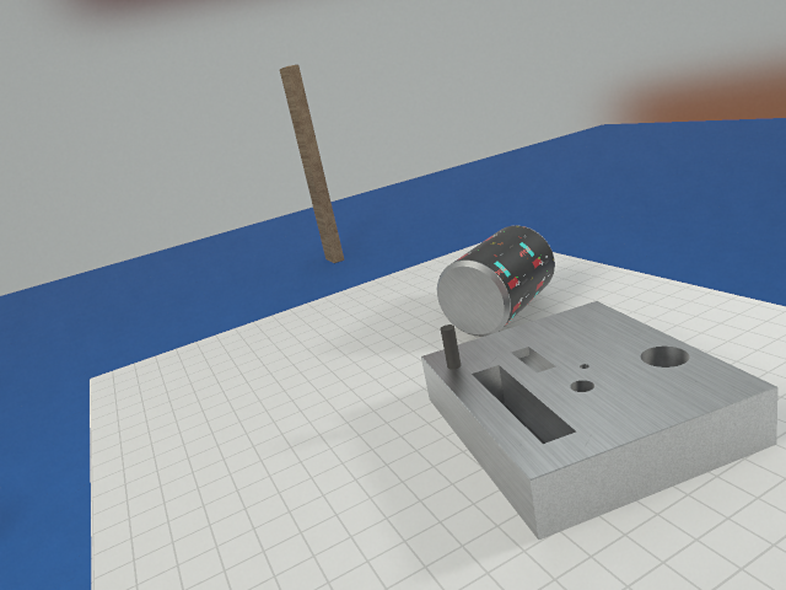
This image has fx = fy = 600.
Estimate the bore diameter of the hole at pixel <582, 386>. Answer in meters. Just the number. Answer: 0.014
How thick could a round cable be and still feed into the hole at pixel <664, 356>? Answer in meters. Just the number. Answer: 0.028
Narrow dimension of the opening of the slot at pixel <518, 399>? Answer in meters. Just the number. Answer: 0.021
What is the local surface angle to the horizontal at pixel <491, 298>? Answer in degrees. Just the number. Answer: 90
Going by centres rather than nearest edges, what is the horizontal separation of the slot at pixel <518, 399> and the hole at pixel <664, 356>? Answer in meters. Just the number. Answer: 0.099
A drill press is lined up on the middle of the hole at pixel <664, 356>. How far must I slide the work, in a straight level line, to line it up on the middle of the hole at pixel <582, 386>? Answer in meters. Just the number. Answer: 0.060
